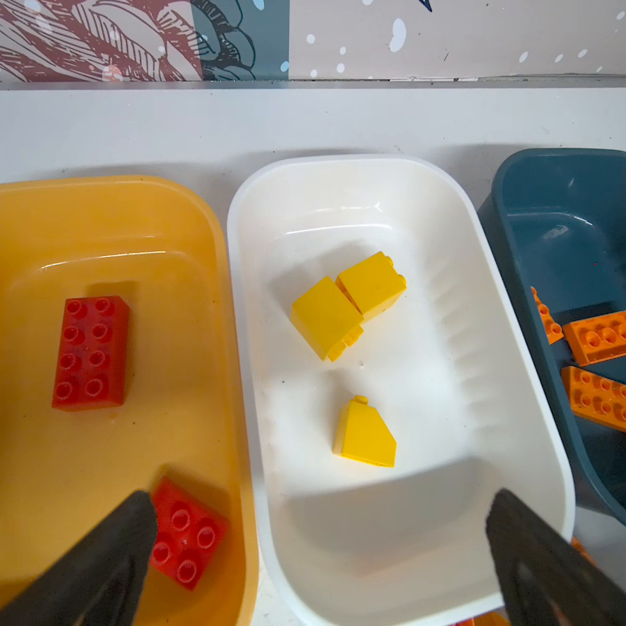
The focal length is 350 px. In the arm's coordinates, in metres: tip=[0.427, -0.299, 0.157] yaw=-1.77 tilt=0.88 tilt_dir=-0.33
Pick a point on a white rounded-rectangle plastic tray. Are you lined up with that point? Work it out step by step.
White rounded-rectangle plastic tray: pixel (374, 544)
Spot straight below the gripper: (284, 483)
Error right in the picture ≈ 0.057 m
Error up in the picture ≈ -0.032 m
Picture right, in the arm's axes = (cos(yaw), sin(yaw)) = (cos(-1.77), sin(-1.77)) = (-0.198, -0.980)
Picture up, in the arm's axes = (-sin(yaw), cos(yaw)) = (0.980, -0.198)
Move = error right · picture right + error up · picture up = 0.057 · (-0.198, -0.980) + (-0.032) · (0.980, -0.198) = (-0.043, -0.050) m
Goal = tip + move = (0.427, -0.299) + (-0.043, -0.050) = (0.384, -0.349) m
Distance to move = √((-0.043)² + (-0.050)²) = 0.066 m
Lined up (within 0.02 m)? 0.066 ≥ 0.02, so no
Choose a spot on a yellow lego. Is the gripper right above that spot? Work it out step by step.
Yellow lego: pixel (364, 440)
Spot straight below the gripper: (284, 483)
Error right in the picture ≈ 0.043 m
Error up in the picture ≈ 0.022 m
Picture right, in the arm's axes = (cos(yaw), sin(yaw)) = (cos(-1.77), sin(-1.77)) = (-0.198, -0.980)
Picture up, in the arm's axes = (-sin(yaw), cos(yaw)) = (0.980, -0.198)
Move = error right · picture right + error up · picture up = 0.043 · (-0.198, -0.980) + 0.022 · (0.980, -0.198) = (0.013, -0.046) m
Goal = tip + move = (0.427, -0.299) + (0.013, -0.046) = (0.440, -0.345) m
Distance to move = √(0.013² + (-0.046)²) = 0.048 m
Lined up (within 0.02 m)? 0.048 ≥ 0.02, so no
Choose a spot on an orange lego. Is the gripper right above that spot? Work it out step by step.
Orange lego: pixel (614, 405)
Spot straight below the gripper: (284, 483)
Error right in the picture ≈ 0.242 m
Error up in the picture ≈ 0.047 m
Picture right, in the arm's axes = (cos(yaw), sin(yaw)) = (cos(-1.77), sin(-1.77)) = (-0.198, -0.980)
Picture up, in the arm's axes = (-sin(yaw), cos(yaw)) = (0.980, -0.198)
Move = error right · picture right + error up · picture up = 0.242 · (-0.198, -0.980) + 0.047 · (0.980, -0.198) = (-0.002, -0.246) m
Goal = tip + move = (0.427, -0.299) + (-0.002, -0.246) = (0.425, -0.545) m
Distance to move = √((-0.002)² + (-0.246)²) = 0.246 m
Lined up (within 0.02 m)? 0.246 ≥ 0.02, so no
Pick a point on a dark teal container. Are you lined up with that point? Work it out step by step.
Dark teal container: pixel (593, 231)
Spot straight below the gripper: (284, 483)
Error right in the picture ≈ 0.276 m
Error up in the picture ≈ 0.193 m
Picture right, in the arm's axes = (cos(yaw), sin(yaw)) = (cos(-1.77), sin(-1.77)) = (-0.198, -0.980)
Picture up, in the arm's axes = (-sin(yaw), cos(yaw)) = (0.980, -0.198)
Move = error right · picture right + error up · picture up = 0.276 · (-0.198, -0.980) + 0.193 · (0.980, -0.198) = (0.134, -0.309) m
Goal = tip + move = (0.427, -0.299) + (0.134, -0.309) = (0.561, -0.608) m
Distance to move = √(0.134² + (-0.309)²) = 0.337 m
Lined up (within 0.02 m)? 0.337 ≥ 0.02, so no
